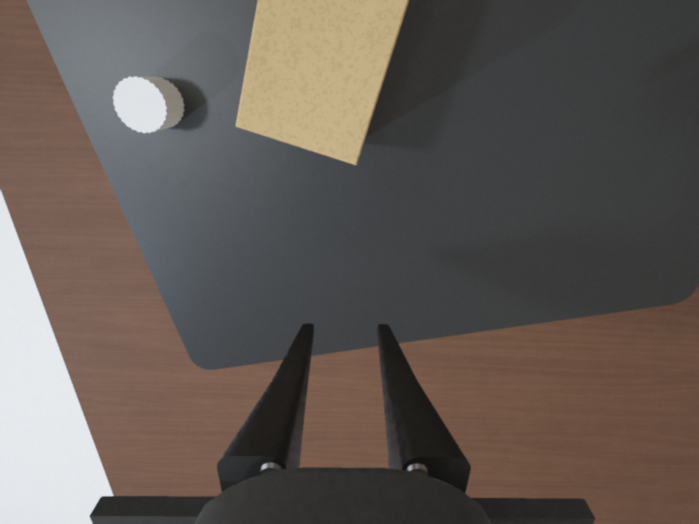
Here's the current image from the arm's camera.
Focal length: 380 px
(1) What is the true 3D distance from the cap at [148, 103] to the box at [318, 71]? No need to be exact.
Solution: 4 inches.
(2) Could you tell me how far apart the surface at [120, 395] and the surface at [42, 74] really are? No need to be exact.
Solution: 10 inches.
(3) Depth estimate for the box at [318, 71], please. No need to be exact.
Solution: 7 inches.
(4) Tell me if the surface at [120, 395] is nearer to the camera than 19 inches. Write 1 for yes and 0 for no.
Solution: 1
(5) How far is the surface at [567, 279] from me, looking through this camera? No need to be exact.
Solution: 12 inches.
(6) What's the z-distance of the cap at [148, 103] from the camera? No need to be exact.
Solution: 9 inches.
(7) Work out whether the surface at [638, 482] or the surface at [26, 447] is the more distant one.
Solution: The surface at [26, 447].
